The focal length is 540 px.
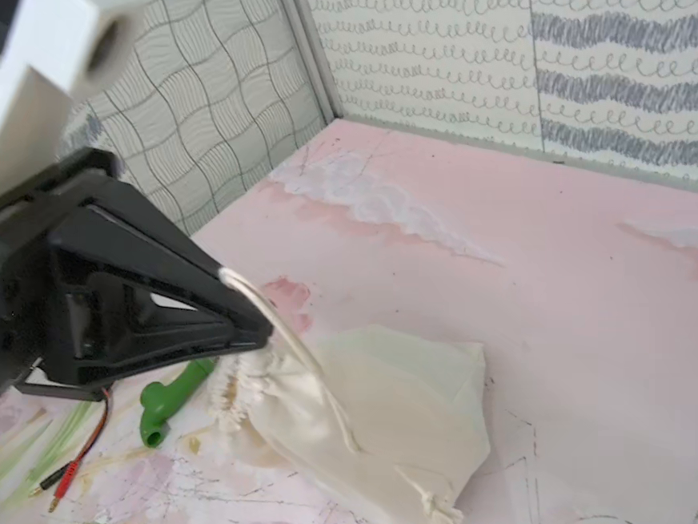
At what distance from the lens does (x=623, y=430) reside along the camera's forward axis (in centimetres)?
37.6

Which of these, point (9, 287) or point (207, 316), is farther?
point (207, 316)

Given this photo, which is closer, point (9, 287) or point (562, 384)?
point (9, 287)

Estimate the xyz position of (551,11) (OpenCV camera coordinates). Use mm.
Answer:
(202, -231, 566)

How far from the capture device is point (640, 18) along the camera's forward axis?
19.93 inches

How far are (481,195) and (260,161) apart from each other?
41.0 cm

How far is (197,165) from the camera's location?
826mm

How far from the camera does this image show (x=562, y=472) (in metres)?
0.367

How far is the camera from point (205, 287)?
0.196 meters

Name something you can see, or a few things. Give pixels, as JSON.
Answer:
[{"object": "soil bag", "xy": [393, 413]}]

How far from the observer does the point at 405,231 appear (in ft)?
2.049

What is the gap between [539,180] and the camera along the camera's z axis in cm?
61.2

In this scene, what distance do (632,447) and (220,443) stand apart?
336 millimetres

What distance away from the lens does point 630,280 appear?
1.545 feet

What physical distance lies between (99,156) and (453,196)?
47.1 centimetres

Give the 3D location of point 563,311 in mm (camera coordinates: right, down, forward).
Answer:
(186, 41, 469)

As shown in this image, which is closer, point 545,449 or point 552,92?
point 545,449

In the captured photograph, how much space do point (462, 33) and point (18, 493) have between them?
67.8 centimetres
